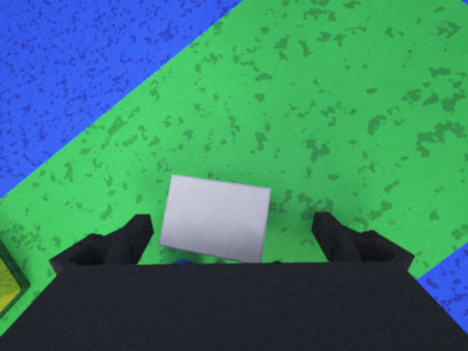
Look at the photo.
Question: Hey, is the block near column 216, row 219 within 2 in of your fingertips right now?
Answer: yes

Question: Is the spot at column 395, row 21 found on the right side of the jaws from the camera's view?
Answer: yes

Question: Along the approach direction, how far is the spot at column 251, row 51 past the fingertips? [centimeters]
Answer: 8.5 cm from the fingertips.

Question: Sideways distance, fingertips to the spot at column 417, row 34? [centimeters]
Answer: 13.6 cm right.

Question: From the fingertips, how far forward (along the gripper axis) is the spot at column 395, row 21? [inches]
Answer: Around 3.1 in forward.

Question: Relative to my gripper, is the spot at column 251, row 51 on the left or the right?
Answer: That's right.

